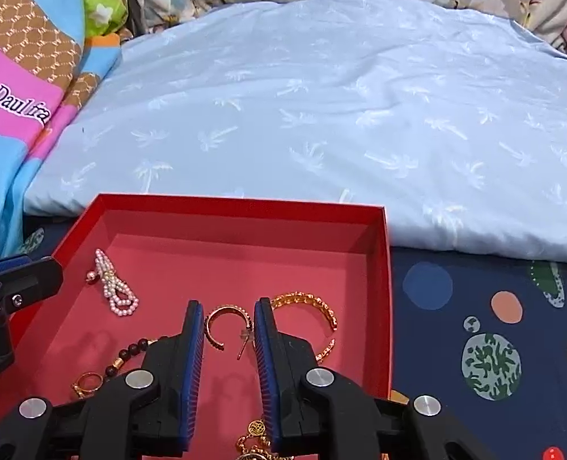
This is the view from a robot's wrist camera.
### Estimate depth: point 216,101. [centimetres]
41.8 cm

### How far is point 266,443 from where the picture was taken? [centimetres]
17.6 cm

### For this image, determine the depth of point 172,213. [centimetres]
27.8 cm

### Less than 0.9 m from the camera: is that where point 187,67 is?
yes

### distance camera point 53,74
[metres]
0.416 m

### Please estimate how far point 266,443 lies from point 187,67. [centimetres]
56.2 cm

